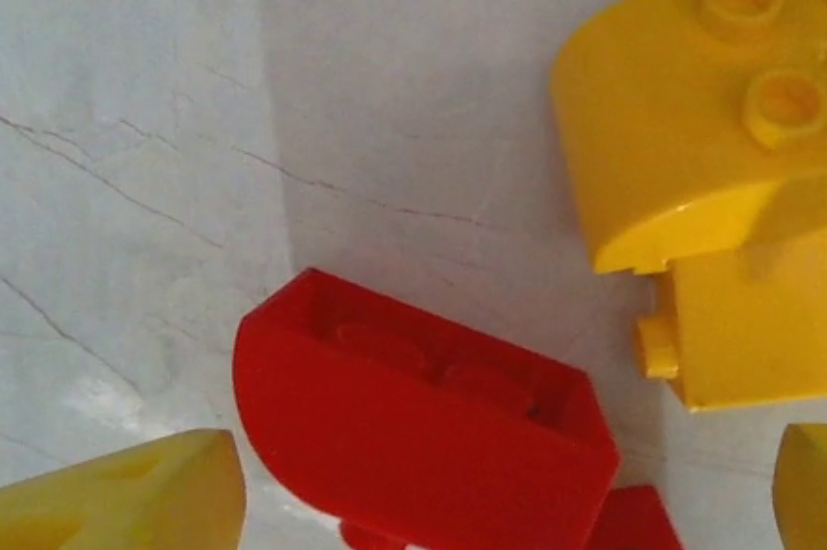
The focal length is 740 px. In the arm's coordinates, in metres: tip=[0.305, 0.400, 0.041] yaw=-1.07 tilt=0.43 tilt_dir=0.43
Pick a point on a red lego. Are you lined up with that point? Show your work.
Red lego: at (405, 426)
Where the gripper would land: (506, 466)
Gap right in the image ~ -0.011 m
Gap up in the image ~ 0.007 m
Image right, in the arm's axes = (cos(yaw), sin(yaw)) = (cos(-1.07), sin(-1.07)) = (0.480, -0.877)
Image up, in the arm's axes = (-sin(yaw), cos(yaw)) = (0.877, 0.480)
Move = gap right * image right + gap up * image up = -0.011 * (0.480, -0.877) + 0.007 * (0.877, 0.480) = (0.001, 0.013) m
New position = tip + move = (0.305, 0.400) + (0.001, 0.013) = (0.306, 0.413) m
Distance to move = sqrt(0.001**2 + 0.013**2) = 0.013 m
Lined up (within 0.02 m)? 0.013 < 0.02, so yes
